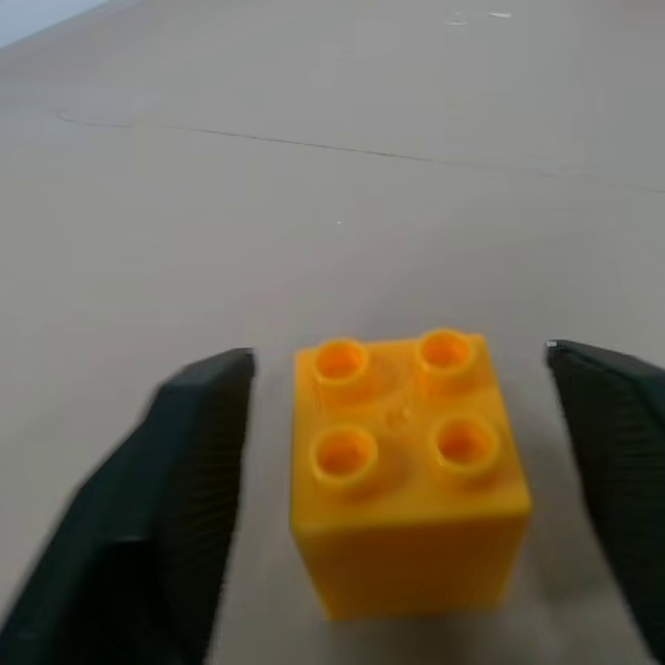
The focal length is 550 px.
physical length of the yellow-orange cube	0.045 meters
estimated width of the yellow-orange cube	0.032 meters
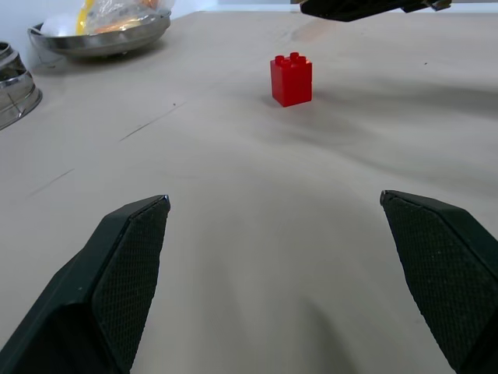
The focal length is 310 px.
estimated width of the red cube	0.038 meters
